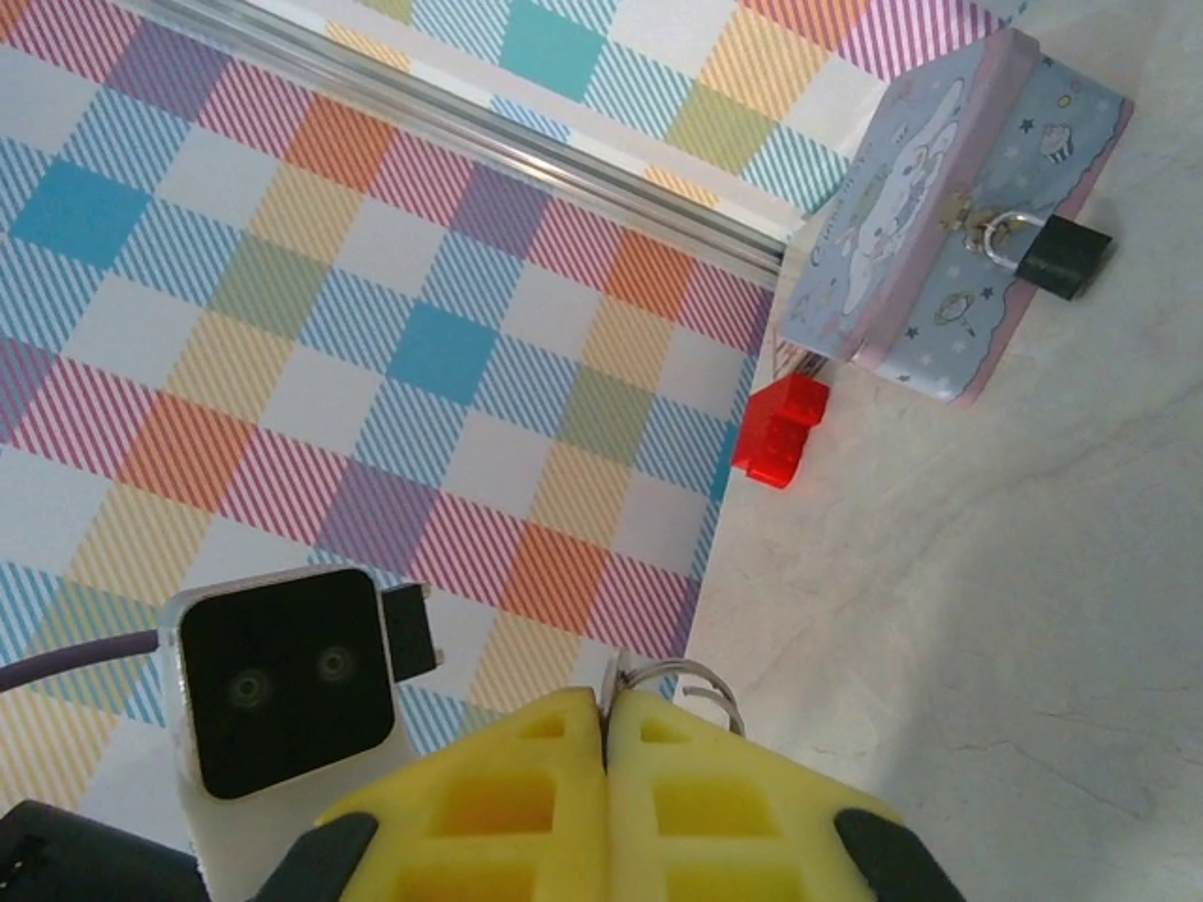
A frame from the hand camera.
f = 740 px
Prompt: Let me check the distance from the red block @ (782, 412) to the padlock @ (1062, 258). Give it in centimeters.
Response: 23.9cm.

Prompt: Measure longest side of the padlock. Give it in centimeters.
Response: 5.4cm.

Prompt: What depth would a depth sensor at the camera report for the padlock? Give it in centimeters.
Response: 34.1cm.

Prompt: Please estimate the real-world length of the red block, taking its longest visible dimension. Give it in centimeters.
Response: 8.6cm.

